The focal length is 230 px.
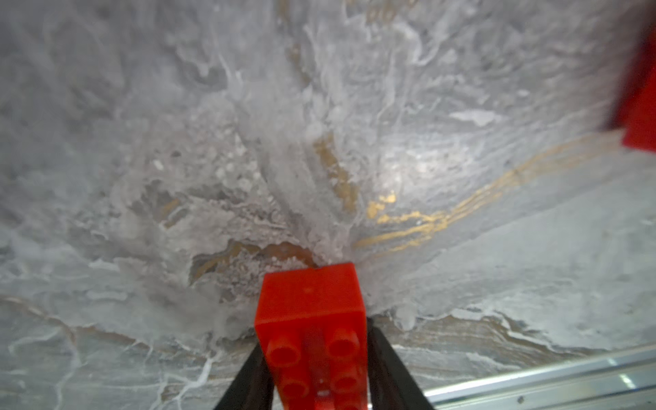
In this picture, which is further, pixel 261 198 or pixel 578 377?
pixel 578 377

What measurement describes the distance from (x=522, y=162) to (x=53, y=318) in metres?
0.161

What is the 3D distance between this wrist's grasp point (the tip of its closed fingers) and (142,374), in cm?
7.8

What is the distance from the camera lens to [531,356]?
0.108 meters

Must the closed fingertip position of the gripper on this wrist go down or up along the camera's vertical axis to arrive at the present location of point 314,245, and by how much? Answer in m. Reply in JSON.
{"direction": "up", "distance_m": 0.040}

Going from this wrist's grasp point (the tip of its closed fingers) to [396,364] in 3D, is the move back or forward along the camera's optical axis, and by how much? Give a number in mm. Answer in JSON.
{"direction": "back", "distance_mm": 22}

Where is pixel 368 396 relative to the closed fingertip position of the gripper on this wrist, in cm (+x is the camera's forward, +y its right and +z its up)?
(0.3, 2.0, -2.5)

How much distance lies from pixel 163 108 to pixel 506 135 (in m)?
0.088

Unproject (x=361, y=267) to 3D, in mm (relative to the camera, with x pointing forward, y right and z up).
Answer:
(78, 13, -19)

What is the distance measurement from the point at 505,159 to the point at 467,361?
9.1 centimetres

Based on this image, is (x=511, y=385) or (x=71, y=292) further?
(x=511, y=385)

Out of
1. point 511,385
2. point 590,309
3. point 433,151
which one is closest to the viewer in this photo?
point 433,151

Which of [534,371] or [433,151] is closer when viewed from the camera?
[433,151]

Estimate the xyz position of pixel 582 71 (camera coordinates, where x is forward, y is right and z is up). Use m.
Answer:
(0.056, 0.063, 0.031)

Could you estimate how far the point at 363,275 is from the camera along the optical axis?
80mm

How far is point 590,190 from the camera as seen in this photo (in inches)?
2.77

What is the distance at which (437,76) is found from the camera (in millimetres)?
55

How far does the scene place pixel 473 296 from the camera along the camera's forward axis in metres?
0.088

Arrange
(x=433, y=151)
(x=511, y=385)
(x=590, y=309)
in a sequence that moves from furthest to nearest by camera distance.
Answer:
1. (x=511, y=385)
2. (x=590, y=309)
3. (x=433, y=151)

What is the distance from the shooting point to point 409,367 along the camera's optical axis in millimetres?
105

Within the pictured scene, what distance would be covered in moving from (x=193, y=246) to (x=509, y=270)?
0.358 ft

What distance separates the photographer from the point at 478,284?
0.085 meters

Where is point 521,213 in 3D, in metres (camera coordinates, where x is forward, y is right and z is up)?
(0.073, 0.063, -0.001)

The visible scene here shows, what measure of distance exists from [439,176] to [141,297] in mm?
104

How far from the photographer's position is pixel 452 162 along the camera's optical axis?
64mm

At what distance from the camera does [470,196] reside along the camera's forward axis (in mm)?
69
